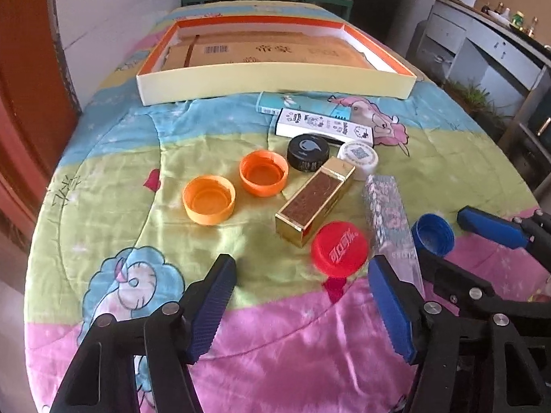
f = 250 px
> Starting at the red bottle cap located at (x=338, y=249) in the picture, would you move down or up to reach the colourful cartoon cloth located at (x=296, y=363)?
Down.
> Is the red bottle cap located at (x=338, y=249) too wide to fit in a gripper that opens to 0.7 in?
Yes.
